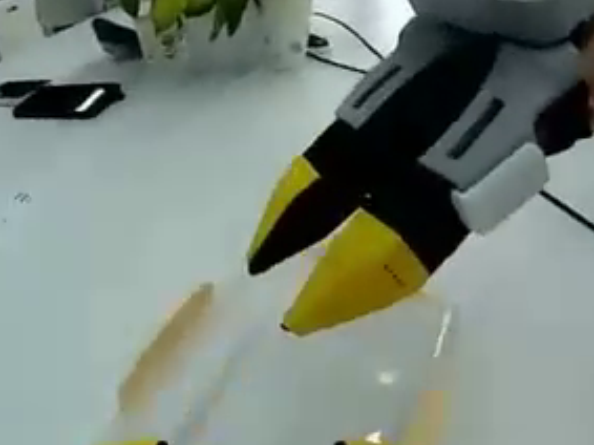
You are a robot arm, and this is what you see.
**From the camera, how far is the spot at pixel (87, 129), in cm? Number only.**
47.2

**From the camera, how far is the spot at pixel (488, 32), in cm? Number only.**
14.1

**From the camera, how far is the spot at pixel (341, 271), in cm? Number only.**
13.3

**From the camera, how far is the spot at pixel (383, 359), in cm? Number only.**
24.3

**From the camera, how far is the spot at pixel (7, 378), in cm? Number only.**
22.1

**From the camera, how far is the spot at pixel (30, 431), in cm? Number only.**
19.6

